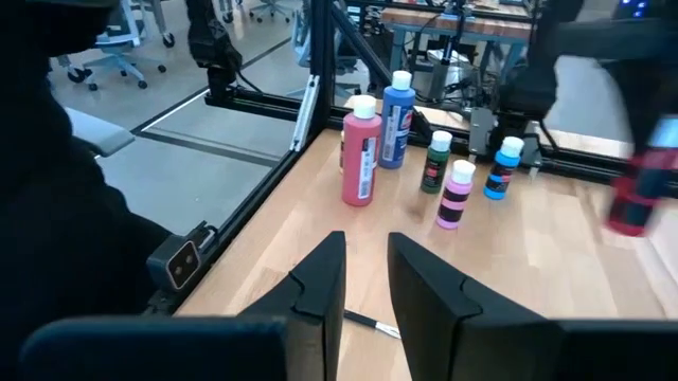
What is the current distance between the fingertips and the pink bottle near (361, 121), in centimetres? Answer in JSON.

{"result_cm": 35.8}

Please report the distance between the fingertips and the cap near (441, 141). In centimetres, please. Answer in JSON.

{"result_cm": 43.0}

